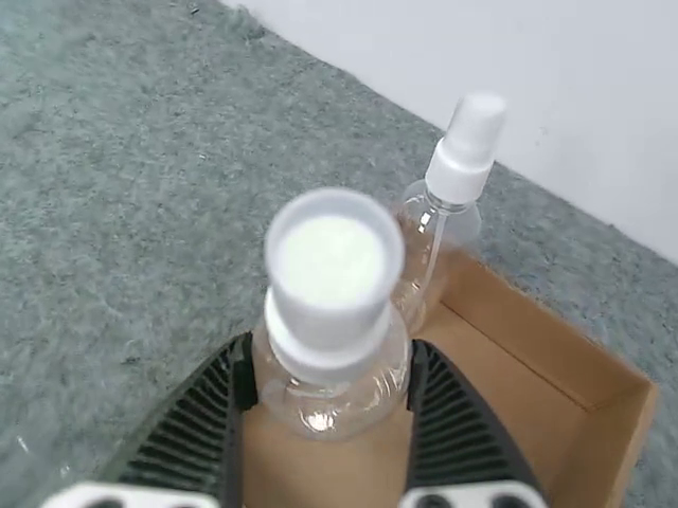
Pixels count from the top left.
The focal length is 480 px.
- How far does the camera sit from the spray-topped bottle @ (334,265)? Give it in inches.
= 3.0
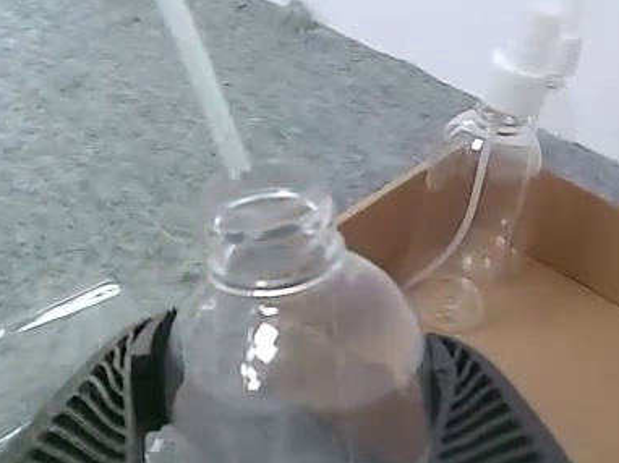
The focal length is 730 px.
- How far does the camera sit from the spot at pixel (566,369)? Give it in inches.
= 12.5
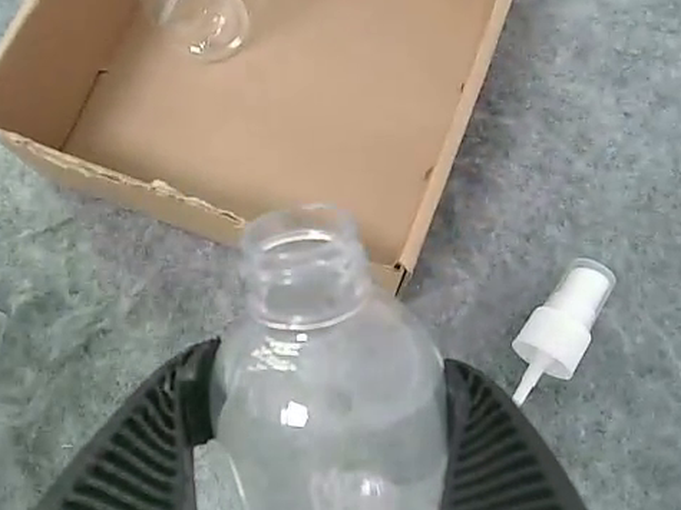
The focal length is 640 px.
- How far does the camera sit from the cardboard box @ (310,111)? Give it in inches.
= 11.2
